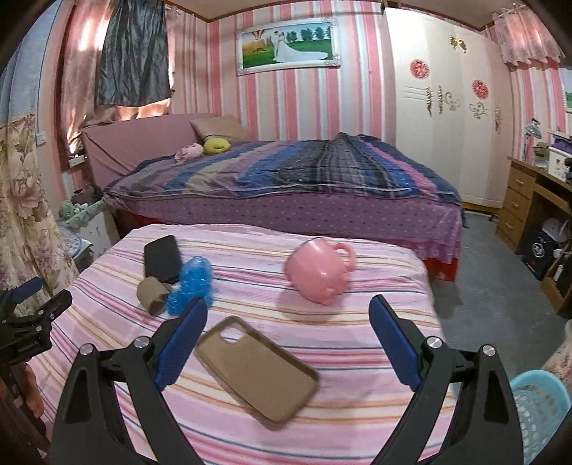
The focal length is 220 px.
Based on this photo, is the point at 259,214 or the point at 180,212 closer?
the point at 259,214

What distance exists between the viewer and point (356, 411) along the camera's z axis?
15.7 centimetres

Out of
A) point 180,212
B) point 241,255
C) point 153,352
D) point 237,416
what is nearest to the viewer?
point 153,352

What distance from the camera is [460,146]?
1.590 m

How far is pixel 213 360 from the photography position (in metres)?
0.220

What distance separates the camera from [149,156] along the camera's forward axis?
5.367 feet

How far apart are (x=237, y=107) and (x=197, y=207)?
2.266 metres

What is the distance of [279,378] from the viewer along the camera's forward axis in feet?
0.656

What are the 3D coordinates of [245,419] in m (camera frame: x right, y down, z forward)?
(-0.041, 0.182, 0.159)

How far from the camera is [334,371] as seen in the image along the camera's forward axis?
20.3 cm

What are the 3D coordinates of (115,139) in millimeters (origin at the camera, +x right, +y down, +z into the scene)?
(-1389, -771, 1257)

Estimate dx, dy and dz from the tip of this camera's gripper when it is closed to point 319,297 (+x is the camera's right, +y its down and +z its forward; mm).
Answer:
(42, 46, 153)

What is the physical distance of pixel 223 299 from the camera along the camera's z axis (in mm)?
314

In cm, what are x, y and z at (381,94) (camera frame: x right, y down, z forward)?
(114.2, -168.3, 208.5)

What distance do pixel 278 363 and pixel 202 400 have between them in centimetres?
9.8

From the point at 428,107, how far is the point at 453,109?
303 mm

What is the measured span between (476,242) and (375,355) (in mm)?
1789

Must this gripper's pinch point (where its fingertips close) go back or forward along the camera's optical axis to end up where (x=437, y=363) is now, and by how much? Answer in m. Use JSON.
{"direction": "back", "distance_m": 0.075}

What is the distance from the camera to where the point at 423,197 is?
28.47 inches

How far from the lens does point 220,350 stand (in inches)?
9.19

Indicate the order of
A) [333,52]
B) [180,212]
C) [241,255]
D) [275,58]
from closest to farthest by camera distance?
1. [241,255]
2. [180,212]
3. [333,52]
4. [275,58]

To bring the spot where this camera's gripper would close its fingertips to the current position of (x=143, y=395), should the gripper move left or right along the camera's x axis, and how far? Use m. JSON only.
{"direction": "left", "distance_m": 0.044}

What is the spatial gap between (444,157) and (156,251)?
2421mm

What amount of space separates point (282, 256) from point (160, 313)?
0.230m

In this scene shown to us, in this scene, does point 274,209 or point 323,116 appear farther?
point 323,116

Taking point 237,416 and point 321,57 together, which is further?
point 321,57

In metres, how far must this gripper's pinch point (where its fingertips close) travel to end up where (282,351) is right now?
0.136
